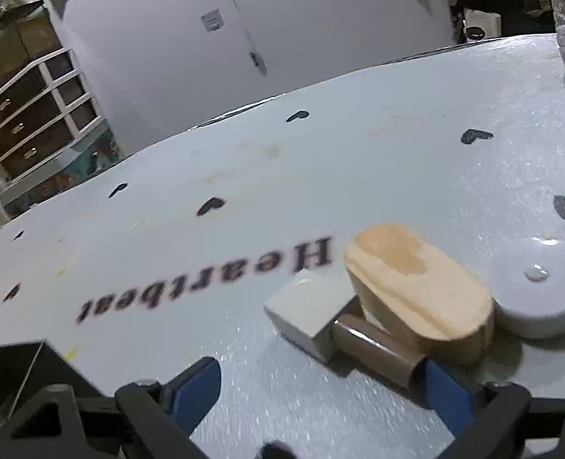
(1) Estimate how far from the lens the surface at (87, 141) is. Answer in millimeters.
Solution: Around 1133 millimeters.
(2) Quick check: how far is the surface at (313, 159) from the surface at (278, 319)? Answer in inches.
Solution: roughly 7.6 inches
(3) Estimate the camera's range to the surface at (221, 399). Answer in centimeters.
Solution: About 18.8 centimeters.
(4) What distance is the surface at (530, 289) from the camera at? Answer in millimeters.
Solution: The camera is 147 millimeters from the surface at (530, 289).
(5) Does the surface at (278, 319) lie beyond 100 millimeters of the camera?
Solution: yes
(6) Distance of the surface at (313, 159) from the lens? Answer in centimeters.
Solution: Roughly 35.5 centimeters from the viewpoint.
